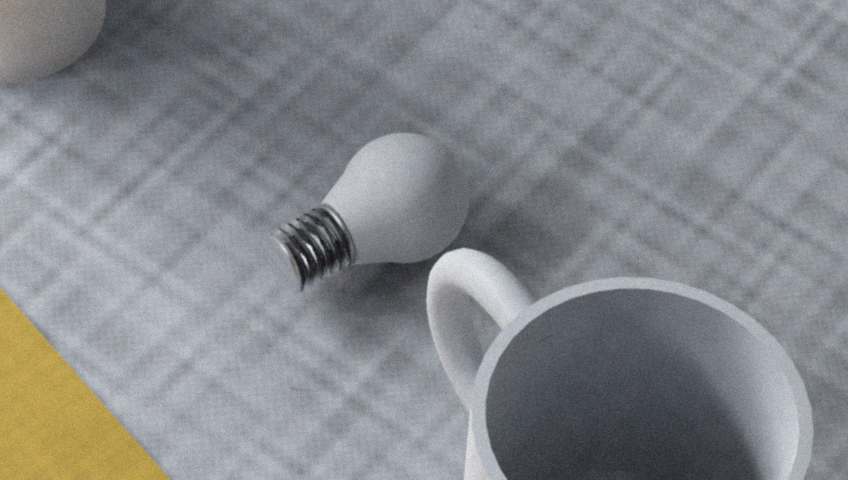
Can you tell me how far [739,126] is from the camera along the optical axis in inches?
27.90

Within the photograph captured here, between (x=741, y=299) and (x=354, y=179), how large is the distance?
0.336 feet

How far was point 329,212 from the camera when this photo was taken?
657mm

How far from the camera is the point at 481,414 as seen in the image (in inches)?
22.01

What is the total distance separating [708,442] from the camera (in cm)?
61.5

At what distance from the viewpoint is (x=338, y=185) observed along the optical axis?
0.662m

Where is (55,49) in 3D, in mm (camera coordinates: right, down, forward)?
(-96, -50, 703)

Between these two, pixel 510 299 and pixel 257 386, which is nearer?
pixel 510 299

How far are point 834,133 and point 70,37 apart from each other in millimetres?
202

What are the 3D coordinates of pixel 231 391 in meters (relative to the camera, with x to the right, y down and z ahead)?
(-0.047, 0.037, 0.654)

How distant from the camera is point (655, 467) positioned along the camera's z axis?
63.4 centimetres

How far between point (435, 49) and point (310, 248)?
9.2 cm

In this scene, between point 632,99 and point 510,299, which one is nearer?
point 510,299

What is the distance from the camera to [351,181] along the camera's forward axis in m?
0.659

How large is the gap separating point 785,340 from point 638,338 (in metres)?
0.085

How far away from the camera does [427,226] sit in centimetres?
65.7

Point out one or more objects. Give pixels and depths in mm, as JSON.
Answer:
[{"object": "bulb", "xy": [375, 212], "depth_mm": 655}]
